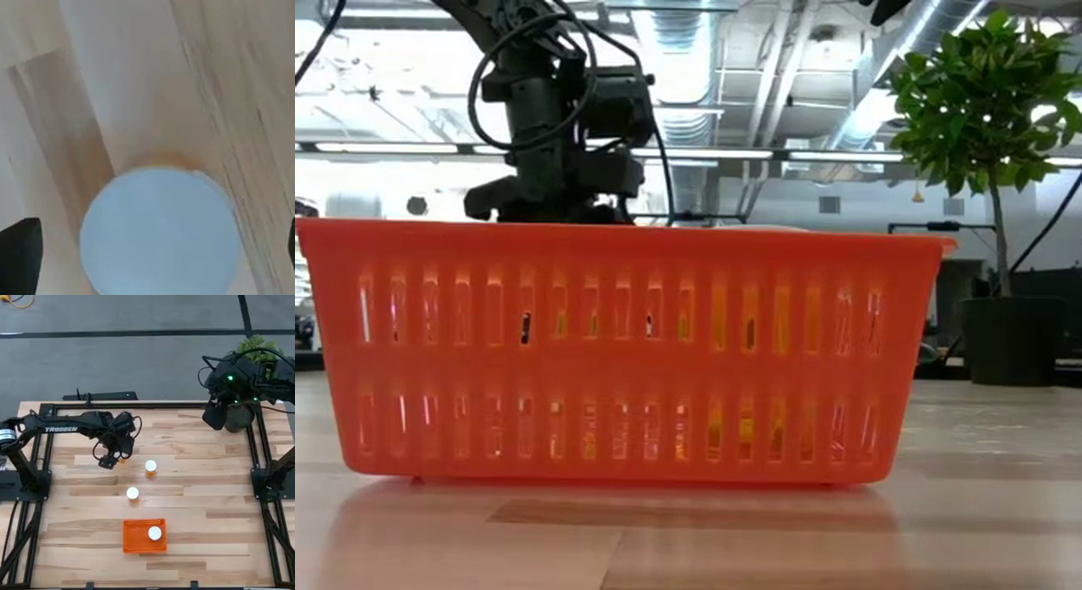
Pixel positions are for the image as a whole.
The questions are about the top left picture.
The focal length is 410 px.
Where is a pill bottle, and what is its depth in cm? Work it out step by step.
Pixel: (162, 244)
Edges: (83, 263), (236, 224)
Apparent span = √((236 - 83)² + (263 - 224)²) = 158 px
Real span ≈ 4.4 cm
Depth = focal length · real span / apparent span = 410 · 4.4 / 158 = 11.4 cm
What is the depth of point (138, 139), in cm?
17.5
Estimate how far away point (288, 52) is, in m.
0.165
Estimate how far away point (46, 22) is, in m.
0.172
